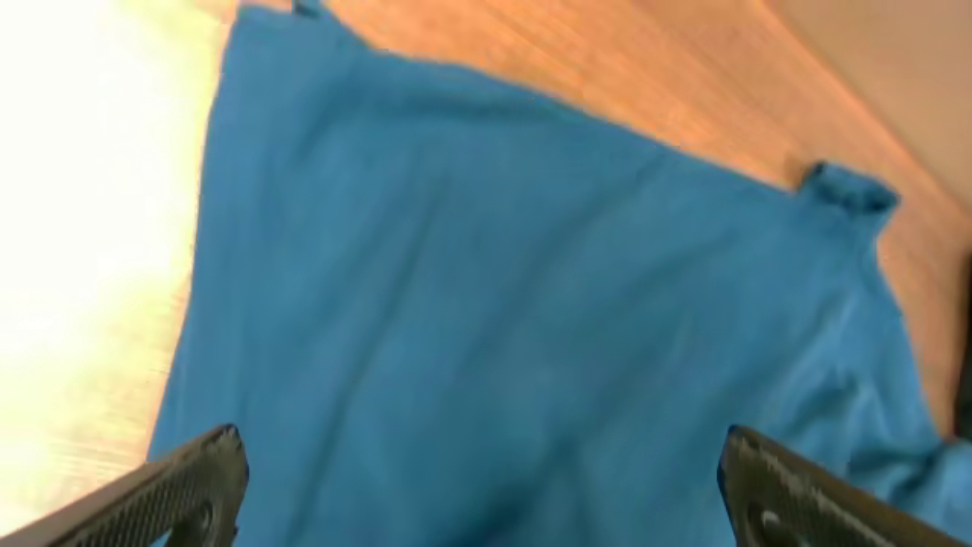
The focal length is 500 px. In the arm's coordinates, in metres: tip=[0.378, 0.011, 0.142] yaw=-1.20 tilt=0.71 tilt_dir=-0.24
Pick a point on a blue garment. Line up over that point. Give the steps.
Blue garment: pixel (511, 297)
Spot straight below the gripper: (340, 375)
Offset right in the image ≈ 0.092 m
Offset up in the image ≈ 0.040 m
Image right, in the arm's axes = (cos(yaw), sin(yaw)) = (cos(-1.20), sin(-1.20)) = (0.362, -0.932)
Image up, in the arm's axes = (-sin(yaw), cos(yaw)) = (0.932, 0.362)
Move = offset right * image right + offset up * image up = 0.092 * (0.362, -0.932) + 0.040 * (0.932, 0.362) = (0.071, -0.071) m
New position = tip + move = (0.378, 0.011) + (0.071, -0.071) = (0.449, -0.060) m
Length of the move = sqrt(0.071^2 + (-0.071)^2) = 0.100 m
Already lined up (within 0.02 m)? 0.100 >= 0.02, so no
